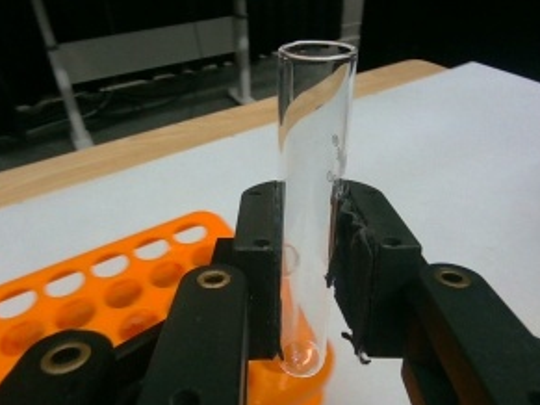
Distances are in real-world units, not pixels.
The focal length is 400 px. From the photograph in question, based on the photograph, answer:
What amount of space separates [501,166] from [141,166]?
0.331m

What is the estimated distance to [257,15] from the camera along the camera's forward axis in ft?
7.257

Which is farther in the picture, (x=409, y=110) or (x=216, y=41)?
(x=216, y=41)

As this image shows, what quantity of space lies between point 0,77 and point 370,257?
160.2 cm

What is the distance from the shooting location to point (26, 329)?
17.8 cm

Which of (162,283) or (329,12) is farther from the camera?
(329,12)

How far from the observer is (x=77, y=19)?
163.6cm

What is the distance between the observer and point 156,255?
0.722 ft

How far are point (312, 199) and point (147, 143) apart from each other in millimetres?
397

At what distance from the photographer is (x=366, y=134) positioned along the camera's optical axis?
1.358 ft

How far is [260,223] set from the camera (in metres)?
0.083

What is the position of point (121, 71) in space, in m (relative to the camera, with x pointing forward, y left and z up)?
(1.604, 0.595, 0.524)

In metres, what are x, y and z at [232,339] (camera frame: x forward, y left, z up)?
(0.058, 0.005, -0.020)

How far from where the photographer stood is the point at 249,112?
50.2 centimetres

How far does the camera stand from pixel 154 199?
0.328 m

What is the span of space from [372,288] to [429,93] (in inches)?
18.94

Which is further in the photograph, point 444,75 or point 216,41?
point 216,41

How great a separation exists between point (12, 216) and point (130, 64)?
145.5 centimetres

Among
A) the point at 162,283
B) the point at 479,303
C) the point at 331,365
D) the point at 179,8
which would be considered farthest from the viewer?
the point at 179,8

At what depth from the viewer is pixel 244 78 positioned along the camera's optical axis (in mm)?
1811

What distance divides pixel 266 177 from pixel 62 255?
17.0 centimetres

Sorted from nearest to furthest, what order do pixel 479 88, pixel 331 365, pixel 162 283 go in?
pixel 331 365, pixel 162 283, pixel 479 88

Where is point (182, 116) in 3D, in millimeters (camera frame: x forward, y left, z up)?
(1825, 396, 392)
